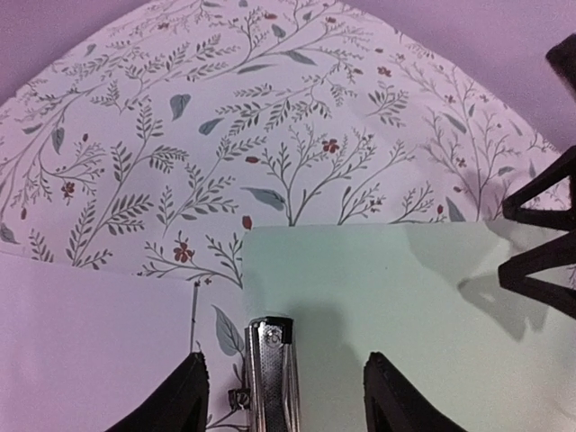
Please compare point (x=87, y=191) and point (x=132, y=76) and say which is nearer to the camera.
Point (x=87, y=191), I think.
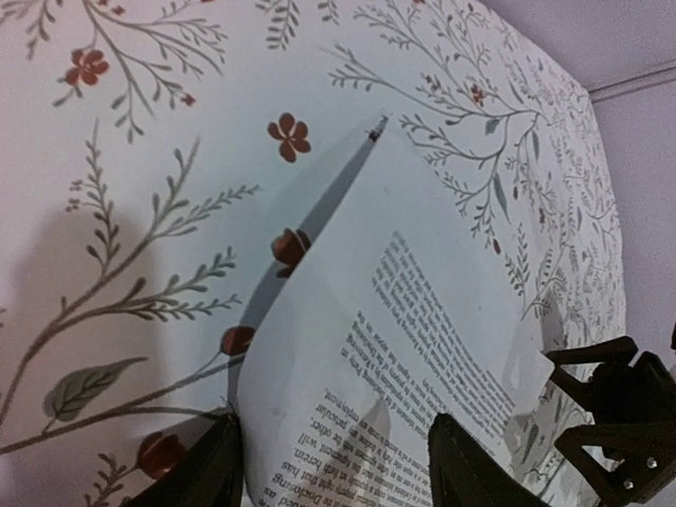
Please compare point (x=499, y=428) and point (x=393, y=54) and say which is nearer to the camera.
Point (x=393, y=54), I think.
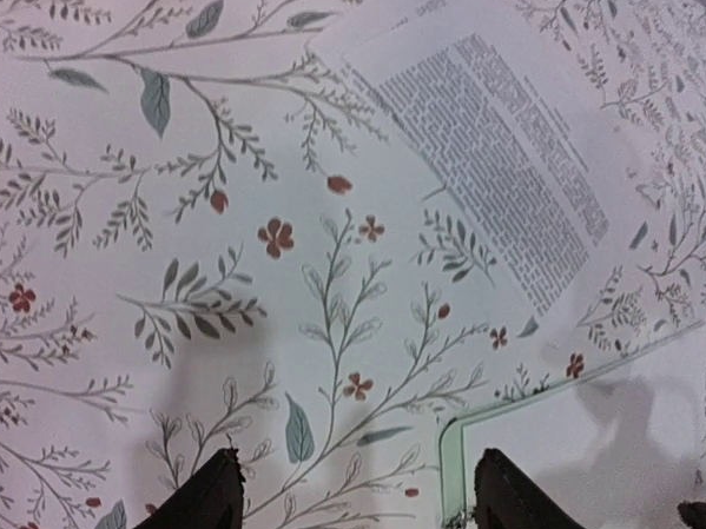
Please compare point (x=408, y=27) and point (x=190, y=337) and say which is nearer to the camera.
Point (x=190, y=337), I think.
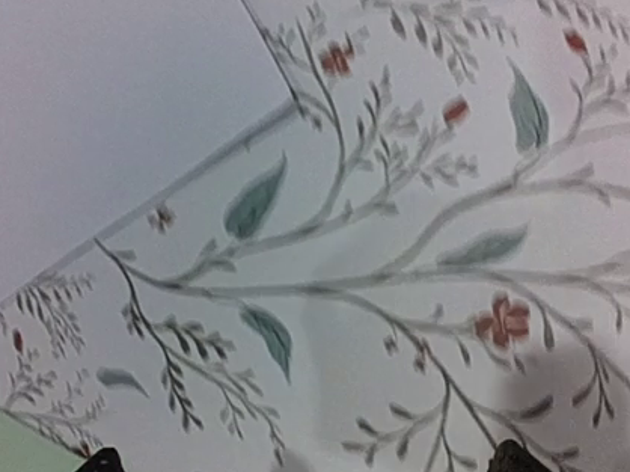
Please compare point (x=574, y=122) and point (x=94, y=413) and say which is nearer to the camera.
Point (x=574, y=122), I think.
